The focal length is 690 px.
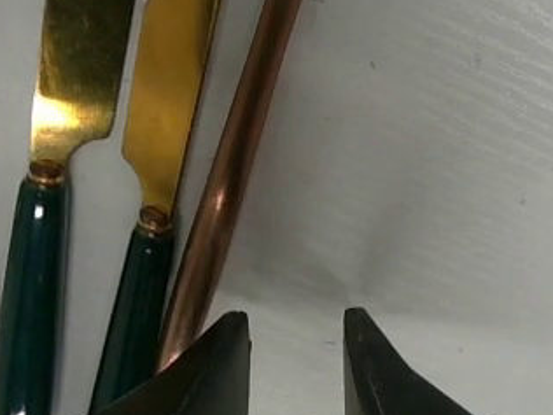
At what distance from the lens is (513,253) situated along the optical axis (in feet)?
0.47

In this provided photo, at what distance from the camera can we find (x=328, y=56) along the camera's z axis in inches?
5.25

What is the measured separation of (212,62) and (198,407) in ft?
0.24

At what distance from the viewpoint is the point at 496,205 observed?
13.9 centimetres

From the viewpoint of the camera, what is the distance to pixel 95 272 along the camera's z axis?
0.17 meters

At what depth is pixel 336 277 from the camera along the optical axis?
0.15 m

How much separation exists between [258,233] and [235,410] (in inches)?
1.68

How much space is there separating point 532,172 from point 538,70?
20mm

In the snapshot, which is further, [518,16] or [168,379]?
[518,16]

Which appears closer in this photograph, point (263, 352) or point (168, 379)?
point (168, 379)

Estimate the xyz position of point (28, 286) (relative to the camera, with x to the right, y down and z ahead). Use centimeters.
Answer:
(-5.8, 1.9, 16.5)

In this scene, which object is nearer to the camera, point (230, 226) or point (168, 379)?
point (168, 379)

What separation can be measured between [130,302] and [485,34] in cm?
9.7

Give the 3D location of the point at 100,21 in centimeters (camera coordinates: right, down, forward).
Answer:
(-3.4, -3.6, 13.9)

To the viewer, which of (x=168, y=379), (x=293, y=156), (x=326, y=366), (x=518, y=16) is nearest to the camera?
(x=168, y=379)

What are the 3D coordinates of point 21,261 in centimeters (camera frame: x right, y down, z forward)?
(-5.9, 1.3, 16.3)

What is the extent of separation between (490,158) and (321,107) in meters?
0.04

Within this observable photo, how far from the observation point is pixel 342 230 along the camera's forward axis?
5.85 inches

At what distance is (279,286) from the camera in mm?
158

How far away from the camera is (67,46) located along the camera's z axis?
0.14m

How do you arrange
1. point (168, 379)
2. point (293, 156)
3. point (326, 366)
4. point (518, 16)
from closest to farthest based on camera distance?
point (168, 379) < point (518, 16) < point (293, 156) < point (326, 366)

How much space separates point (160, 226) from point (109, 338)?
0.111 ft

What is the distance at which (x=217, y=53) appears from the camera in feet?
0.45
